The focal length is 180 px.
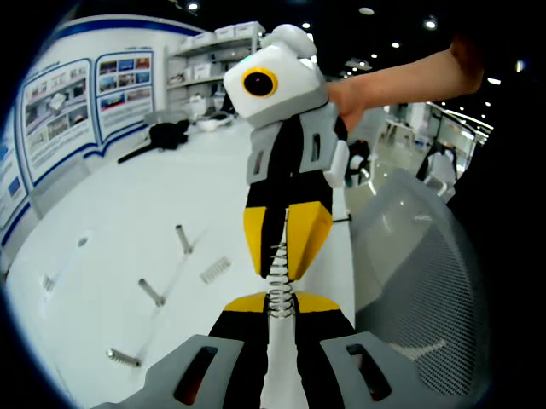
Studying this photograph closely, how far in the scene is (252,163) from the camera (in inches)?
5.81

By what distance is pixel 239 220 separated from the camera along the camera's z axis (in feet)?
1.170

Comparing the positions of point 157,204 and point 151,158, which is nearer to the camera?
point 157,204

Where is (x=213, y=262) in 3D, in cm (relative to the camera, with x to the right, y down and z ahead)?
(-10.0, 8.7, 26.9)

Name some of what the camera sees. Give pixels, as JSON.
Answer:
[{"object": "held spring", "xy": [280, 278]}]

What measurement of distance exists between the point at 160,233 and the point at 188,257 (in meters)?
0.097

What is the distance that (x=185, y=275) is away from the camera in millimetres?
243

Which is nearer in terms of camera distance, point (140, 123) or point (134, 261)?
point (134, 261)

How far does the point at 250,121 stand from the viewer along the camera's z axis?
14.6 centimetres

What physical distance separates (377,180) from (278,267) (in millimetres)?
2637

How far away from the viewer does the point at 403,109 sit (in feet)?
13.146

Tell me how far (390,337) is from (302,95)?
292 mm

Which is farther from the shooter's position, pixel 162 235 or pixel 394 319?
pixel 162 235

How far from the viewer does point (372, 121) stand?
3.281 feet

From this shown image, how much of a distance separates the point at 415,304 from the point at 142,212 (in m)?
0.562

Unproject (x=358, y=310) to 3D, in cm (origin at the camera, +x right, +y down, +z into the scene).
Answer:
(12.7, 15.7, 22.5)

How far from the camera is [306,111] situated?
13.1 cm

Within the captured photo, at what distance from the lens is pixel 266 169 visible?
135 millimetres
